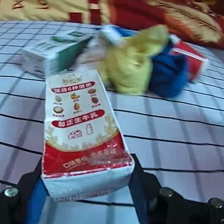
Query: Quick check: width of the red-and-white milk carton located at (83, 129)?
Result: 47 mm
Query: camera to the blue cloth located at (169, 74) distance pls
Result: 215 mm
Query: Which sits closer to the camera, the red-and-white milk carton located at (83, 129) or the yellow cloth located at (131, 65), in this frame?
Result: the red-and-white milk carton
Query: How far apart, point to point, are the yellow cloth located at (131, 65) and the green-and-white carton located at (52, 53)?
Result: 106 mm
